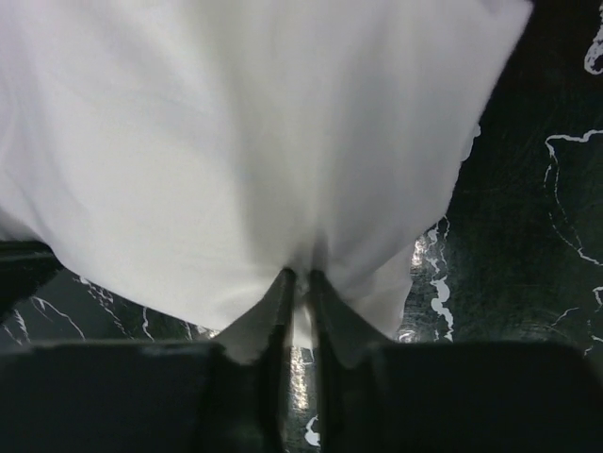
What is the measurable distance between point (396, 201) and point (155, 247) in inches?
4.17

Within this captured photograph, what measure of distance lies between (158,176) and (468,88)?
11.7 centimetres

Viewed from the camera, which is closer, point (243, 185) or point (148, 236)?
point (243, 185)

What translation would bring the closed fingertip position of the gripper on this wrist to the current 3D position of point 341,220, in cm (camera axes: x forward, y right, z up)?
(-1.4, 1.5, 2.3)

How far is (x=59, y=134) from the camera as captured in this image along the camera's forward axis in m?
0.145

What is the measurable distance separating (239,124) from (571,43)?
10.4 centimetres

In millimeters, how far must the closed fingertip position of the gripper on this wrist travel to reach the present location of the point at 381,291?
33

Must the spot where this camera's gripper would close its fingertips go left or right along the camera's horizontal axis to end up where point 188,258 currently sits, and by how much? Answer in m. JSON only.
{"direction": "left", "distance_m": 0.050}

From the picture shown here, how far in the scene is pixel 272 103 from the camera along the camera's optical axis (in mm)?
126

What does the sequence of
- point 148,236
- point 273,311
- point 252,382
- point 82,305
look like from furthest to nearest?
point 82,305
point 148,236
point 273,311
point 252,382

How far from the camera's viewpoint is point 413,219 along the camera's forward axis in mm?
135

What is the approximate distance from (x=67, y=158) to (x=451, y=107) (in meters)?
0.147

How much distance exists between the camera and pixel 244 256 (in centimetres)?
15.4

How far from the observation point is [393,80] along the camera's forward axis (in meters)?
0.114

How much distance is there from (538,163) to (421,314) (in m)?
0.077

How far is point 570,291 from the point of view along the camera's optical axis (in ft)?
0.453

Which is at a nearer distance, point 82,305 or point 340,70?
point 340,70

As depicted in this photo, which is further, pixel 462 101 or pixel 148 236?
pixel 148 236

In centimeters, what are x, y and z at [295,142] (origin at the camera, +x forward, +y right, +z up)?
(13.0, -0.3, 3.1)

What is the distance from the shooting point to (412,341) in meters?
0.173

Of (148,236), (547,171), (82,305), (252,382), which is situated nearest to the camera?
(252,382)

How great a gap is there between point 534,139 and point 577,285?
6.0 centimetres

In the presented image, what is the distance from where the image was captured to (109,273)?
0.179 metres

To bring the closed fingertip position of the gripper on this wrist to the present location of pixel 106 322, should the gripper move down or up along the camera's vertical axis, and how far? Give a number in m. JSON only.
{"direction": "down", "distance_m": 0.038}

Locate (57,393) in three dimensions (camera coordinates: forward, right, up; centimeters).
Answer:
(3.2, -2.1, -1.4)

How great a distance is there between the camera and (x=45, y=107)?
0.462 feet

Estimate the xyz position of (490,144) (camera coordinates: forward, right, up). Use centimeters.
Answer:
(12.2, 6.1, 2.8)
